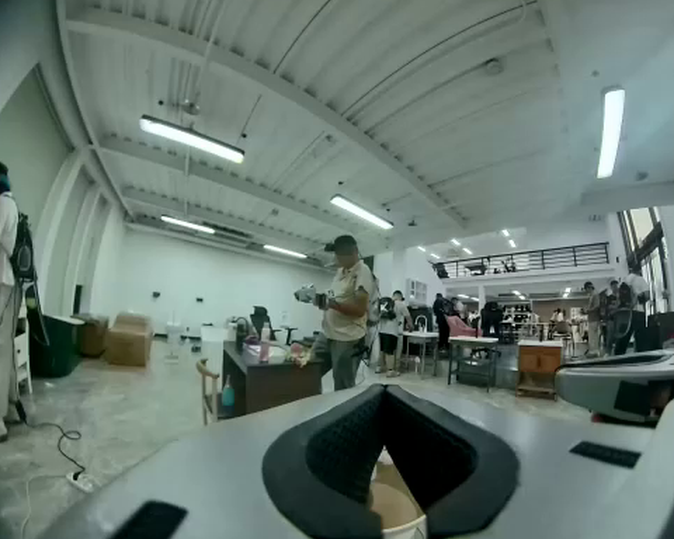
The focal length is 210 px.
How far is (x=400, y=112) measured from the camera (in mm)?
1657

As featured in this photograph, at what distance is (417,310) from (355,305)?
286.6 centimetres

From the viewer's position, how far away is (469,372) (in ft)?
8.951

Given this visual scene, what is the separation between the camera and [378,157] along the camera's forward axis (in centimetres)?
207.6

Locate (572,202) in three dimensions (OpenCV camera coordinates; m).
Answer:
(3.465, -1.110, 1.941)

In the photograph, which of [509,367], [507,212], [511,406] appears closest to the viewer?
[511,406]

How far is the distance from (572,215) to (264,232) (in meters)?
6.101

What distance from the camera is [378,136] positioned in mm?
2006

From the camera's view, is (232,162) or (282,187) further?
(282,187)

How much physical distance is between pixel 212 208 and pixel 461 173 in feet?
14.672

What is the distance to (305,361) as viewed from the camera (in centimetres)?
119.0

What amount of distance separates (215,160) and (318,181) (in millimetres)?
1461

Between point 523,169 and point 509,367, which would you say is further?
point 509,367

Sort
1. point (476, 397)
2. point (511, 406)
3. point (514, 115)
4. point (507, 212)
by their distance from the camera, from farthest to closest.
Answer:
1. point (507, 212)
2. point (476, 397)
3. point (511, 406)
4. point (514, 115)

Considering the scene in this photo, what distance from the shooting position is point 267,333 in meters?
1.182

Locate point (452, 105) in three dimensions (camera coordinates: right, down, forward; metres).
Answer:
(0.934, -1.467, 1.421)

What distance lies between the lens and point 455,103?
54.58 inches

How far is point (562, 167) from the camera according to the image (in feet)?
4.951

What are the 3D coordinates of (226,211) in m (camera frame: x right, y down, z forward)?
(-2.280, -1.190, 4.226)

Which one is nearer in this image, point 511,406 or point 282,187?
point 511,406

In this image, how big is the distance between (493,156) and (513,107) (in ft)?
2.270

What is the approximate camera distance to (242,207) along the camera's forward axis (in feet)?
13.137

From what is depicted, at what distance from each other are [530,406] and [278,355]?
284.4 centimetres
